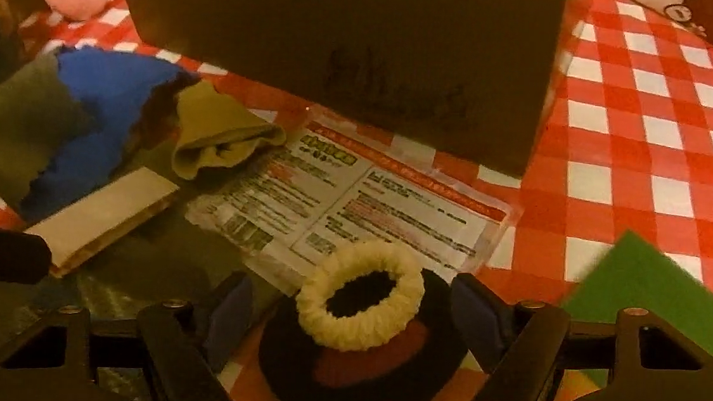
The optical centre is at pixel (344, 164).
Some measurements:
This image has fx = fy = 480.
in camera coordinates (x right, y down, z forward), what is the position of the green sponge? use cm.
[12.4, 4.6, 17.6]

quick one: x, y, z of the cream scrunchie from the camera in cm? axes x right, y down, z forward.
[0.8, 6.2, 17.4]

